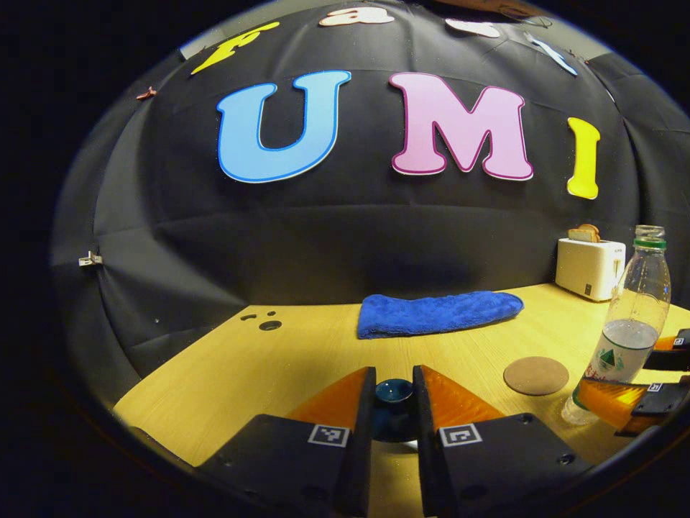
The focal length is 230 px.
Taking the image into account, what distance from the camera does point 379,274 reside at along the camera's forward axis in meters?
0.509

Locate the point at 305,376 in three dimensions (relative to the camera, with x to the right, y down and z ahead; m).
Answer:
(-0.064, 0.188, 0.284)

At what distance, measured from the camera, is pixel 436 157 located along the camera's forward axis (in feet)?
1.295

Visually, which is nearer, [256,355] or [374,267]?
[256,355]

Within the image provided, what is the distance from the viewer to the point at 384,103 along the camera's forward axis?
1.218 feet

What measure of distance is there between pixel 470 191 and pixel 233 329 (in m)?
0.634

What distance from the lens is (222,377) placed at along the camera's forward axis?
0.897 ft

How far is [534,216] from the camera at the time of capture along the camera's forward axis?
0.402m

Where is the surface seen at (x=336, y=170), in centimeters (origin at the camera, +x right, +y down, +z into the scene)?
(-2.3, -20.1, 42.6)

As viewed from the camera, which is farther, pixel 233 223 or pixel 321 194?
pixel 233 223

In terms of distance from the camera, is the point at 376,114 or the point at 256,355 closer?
the point at 256,355

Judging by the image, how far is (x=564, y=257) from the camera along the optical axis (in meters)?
0.397

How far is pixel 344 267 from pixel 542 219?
1.684ft

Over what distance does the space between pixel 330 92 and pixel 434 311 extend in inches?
22.92

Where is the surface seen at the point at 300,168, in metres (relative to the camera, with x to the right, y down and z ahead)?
(-0.095, -0.200, 0.414)

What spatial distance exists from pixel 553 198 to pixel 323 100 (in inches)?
23.93

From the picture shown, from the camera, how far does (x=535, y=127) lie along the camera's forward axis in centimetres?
31.8

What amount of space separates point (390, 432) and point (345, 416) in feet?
0.088

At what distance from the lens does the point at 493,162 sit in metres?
0.374

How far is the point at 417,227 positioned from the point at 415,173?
13.1cm

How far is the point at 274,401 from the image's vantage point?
0.228 m
